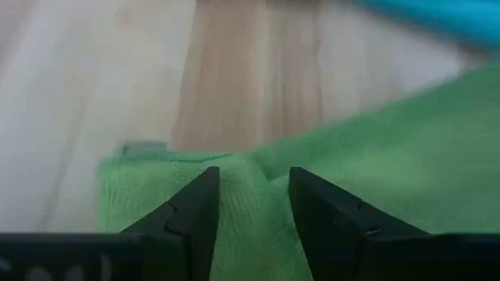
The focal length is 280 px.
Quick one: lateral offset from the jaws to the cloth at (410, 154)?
Estimate: 8.0cm to the right.
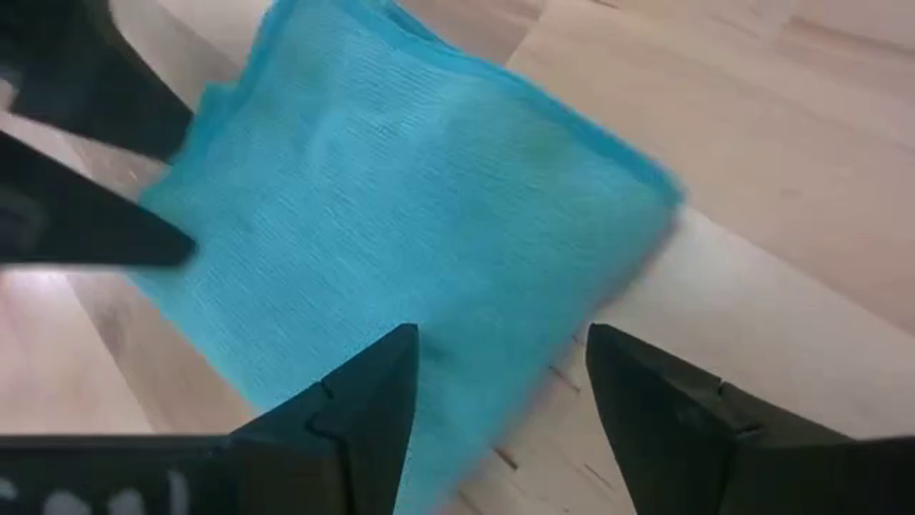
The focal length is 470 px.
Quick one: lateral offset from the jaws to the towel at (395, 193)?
Estimate: 3.0cm to the left.
